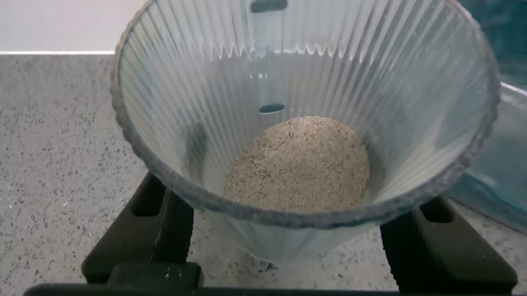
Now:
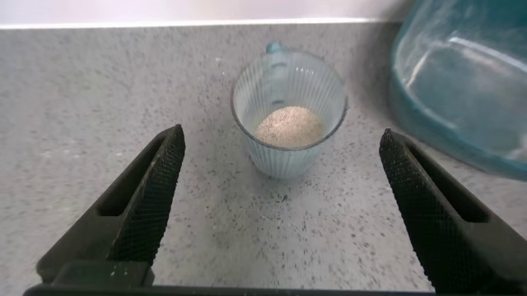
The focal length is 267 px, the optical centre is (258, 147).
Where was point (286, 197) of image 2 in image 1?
[271, 265]
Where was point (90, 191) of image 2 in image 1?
[19, 253]
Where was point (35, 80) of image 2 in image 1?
out of view
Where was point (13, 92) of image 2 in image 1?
out of view
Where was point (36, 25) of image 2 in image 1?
out of view
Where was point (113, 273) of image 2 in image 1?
on the gripper
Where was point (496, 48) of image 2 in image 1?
[513, 82]
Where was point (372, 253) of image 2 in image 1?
out of view
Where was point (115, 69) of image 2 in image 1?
[76, 101]
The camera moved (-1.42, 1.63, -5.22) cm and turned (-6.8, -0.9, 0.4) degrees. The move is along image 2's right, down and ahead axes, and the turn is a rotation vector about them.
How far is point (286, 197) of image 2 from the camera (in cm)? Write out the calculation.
Match in image 1: (271, 265)
Lens distortion: small
Corrected for the turn = (271, 265) rotated by (6.8, 0.9, -0.4) degrees = (275, 229)
Disparity in y = 229 − 197 = 32 px
Pixels from centre = 229 − 147 = 82 px
Depth = (focal length × move down − pixels from centre × move ahead) / disparity = (267 × 1.63 − 82 × (-5.22)) / 32 = (435.21 − (-428.04)) / 32 = 863.25 / 32 = 27.0 cm
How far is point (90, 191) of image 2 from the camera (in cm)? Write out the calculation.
Match in image 1: (19, 253)
Lens distortion: small
Corrected for the turn = (19, 253) rotated by (6.8, 0.9, -0.4) degrees = (36, 218)
Disparity in x = 36 − 90 = -54 px
Pixels from centre = 36 − 258 = -222 px
Depth = (focal length × move right − pixels from centre × move ahead) / disparity = (267 × (-1.42) − (-222) × (-5.22)) / (-54) = (-379.14 − 1158.84) / (-54) = -1537.98 / (-54) = 28.5 cm
